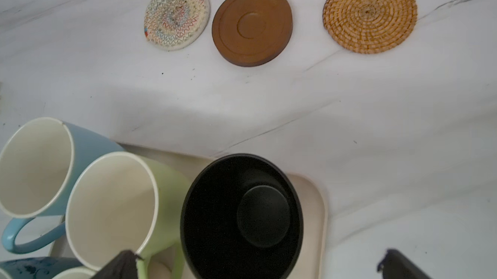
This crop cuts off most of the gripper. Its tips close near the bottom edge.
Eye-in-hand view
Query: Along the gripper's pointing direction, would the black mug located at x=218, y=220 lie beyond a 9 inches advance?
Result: no
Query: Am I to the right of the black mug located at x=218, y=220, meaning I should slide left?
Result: yes
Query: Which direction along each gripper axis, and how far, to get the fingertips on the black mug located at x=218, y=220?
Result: left by 1.5 inches, down by 3.4 inches, forward by 4.2 inches
